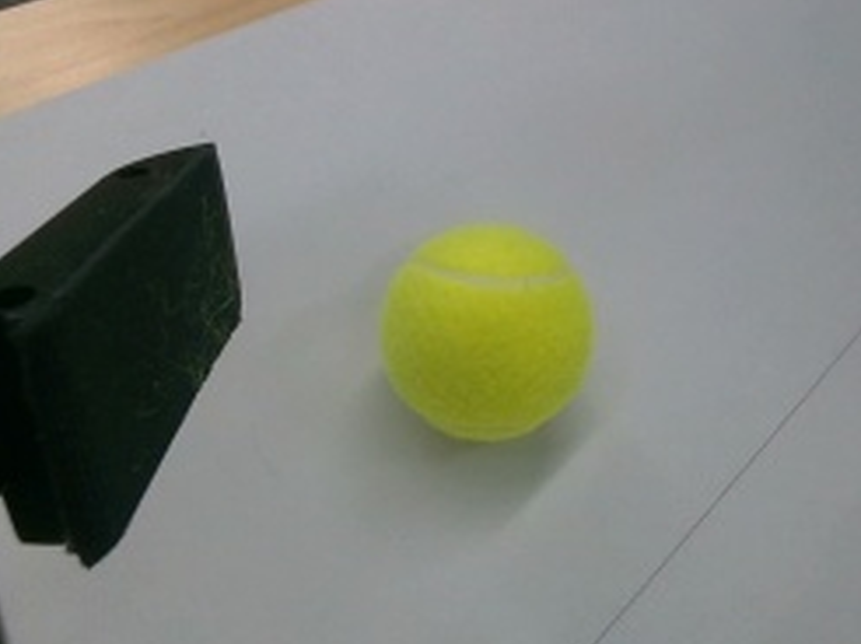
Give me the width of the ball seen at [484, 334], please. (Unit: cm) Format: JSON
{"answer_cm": 6.2}

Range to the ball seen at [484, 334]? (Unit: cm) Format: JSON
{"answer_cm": 20.8}

